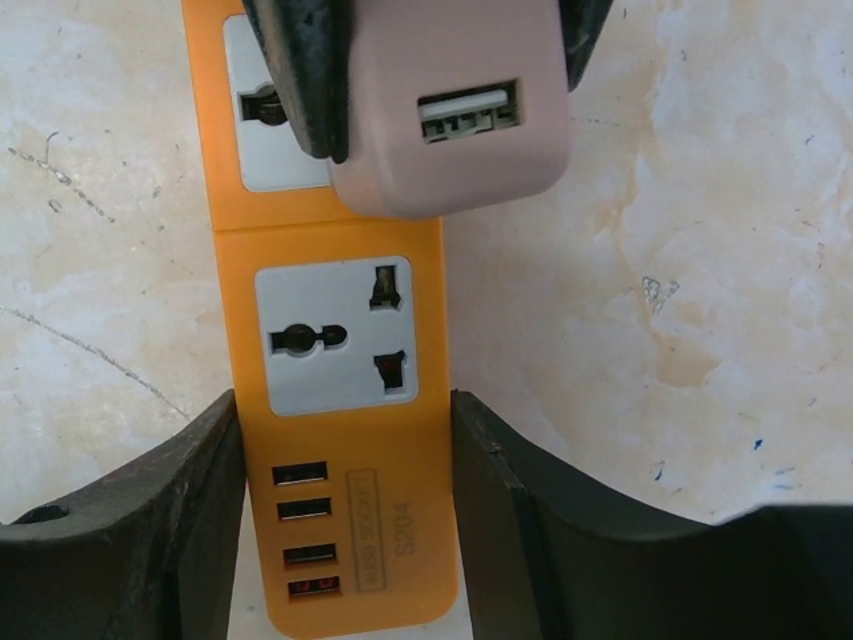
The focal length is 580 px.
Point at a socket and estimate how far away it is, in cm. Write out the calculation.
Position in the image: (335, 306)
Edges: (264, 343), (413, 328)
Size in the image = √((413 − 264)² + (343 − 328)²) = 150 px
Actual size ≈ 3.3 cm
Distance from the camera = focal length × actual size ÷ size in the image = 580 × 3.3 ÷ 150 = 12.8 cm
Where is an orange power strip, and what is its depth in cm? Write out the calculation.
Position in the image: (349, 463)
Edges: (225, 322), (444, 292)
Size in the image = √((444 − 225)² + (322 − 292)²) = 221 px
Actual size ≈ 4.8 cm
Distance from the camera = focal length × actual size ÷ size in the image = 580 × 4.8 ÷ 221 = 12.6 cm
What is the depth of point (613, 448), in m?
0.178
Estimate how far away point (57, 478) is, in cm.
16.3
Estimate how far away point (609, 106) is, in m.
0.165
